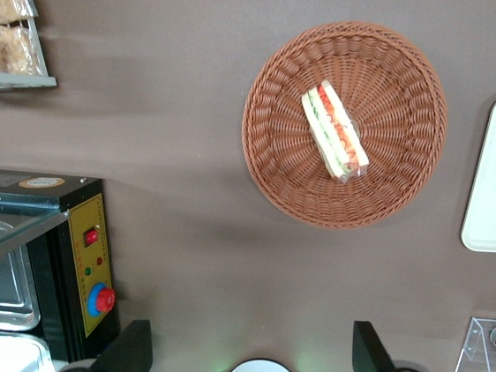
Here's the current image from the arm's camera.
In my own camera frame, to point at the sandwich at (335,131) I have to go up.
The sandwich at (335,131) has a depth from the camera of 46 centimeters.
Centering the tool tip on the sandwich at (335,131) calls for a sideways translation of 9 centimeters right.
